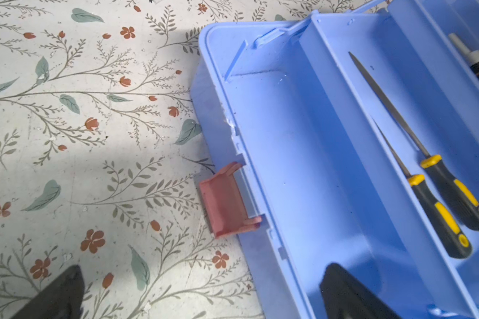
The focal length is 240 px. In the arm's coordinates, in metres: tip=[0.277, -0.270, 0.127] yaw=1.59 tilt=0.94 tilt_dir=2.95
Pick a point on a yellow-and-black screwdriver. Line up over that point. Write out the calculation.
Yellow-and-black screwdriver: pixel (471, 213)
Spot straight below the gripper: (159, 272)
Error right in the picture ~ 0.231 m
Error up in the picture ~ 0.038 m
Picture right, in the arm's axes = (cos(yaw), sin(yaw)) = (cos(1.59), sin(1.59)) = (-0.019, 1.000)
Picture up, in the arm's axes = (-sin(yaw), cos(yaw)) = (-1.000, -0.019)
Move = error right * picture right + error up * picture up = 0.231 * (-0.019, 1.000) + 0.038 * (-1.000, -0.019) = (-0.042, 0.230) m
Target = tip + move = (0.277, -0.270) + (-0.042, 0.230) = (0.235, -0.040) m
Distance to move = sqrt((-0.042)**2 + 0.230**2) = 0.234 m
Lined up before the move (within 0.02 m)? 0.234 >= 0.02, so no
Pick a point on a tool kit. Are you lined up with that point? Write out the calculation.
Tool kit: pixel (379, 159)
Spot straight below the gripper: (159, 272)
Error right in the picture ~ 0.144 m
Error up in the picture ~ 0.070 m
Picture right, in the arm's axes = (cos(yaw), sin(yaw)) = (cos(1.59), sin(1.59)) = (-0.019, 1.000)
Picture up, in the arm's axes = (-sin(yaw), cos(yaw)) = (-1.000, -0.019)
Move = error right * picture right + error up * picture up = 0.144 * (-0.019, 1.000) + 0.070 * (-1.000, -0.019) = (-0.073, 0.143) m
Target = tip + move = (0.277, -0.270) + (-0.073, 0.143) = (0.204, -0.127) m
Distance to move = sqrt((-0.073)**2 + 0.143**2) = 0.161 m
Lined up (within 0.02 m)? 0.161 >= 0.02, so no
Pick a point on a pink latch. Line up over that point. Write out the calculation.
Pink latch: pixel (228, 216)
Spot straight below the gripper: (159, 272)
Error right in the picture ~ 0.051 m
Error up in the picture ~ 0.039 m
Picture right, in the arm's axes = (cos(yaw), sin(yaw)) = (cos(1.59), sin(1.59)) = (-0.019, 1.000)
Picture up, in the arm's axes = (-sin(yaw), cos(yaw)) = (-1.000, -0.019)
Move = error right * picture right + error up * picture up = 0.051 * (-0.019, 1.000) + 0.039 * (-1.000, -0.019) = (-0.040, 0.050) m
Target = tip + move = (0.277, -0.270) + (-0.040, 0.050) = (0.237, -0.220) m
Distance to move = sqrt((-0.040)**2 + 0.050**2) = 0.064 m
Lined up before the move (within 0.02 m)? 0.064 >= 0.02, so no
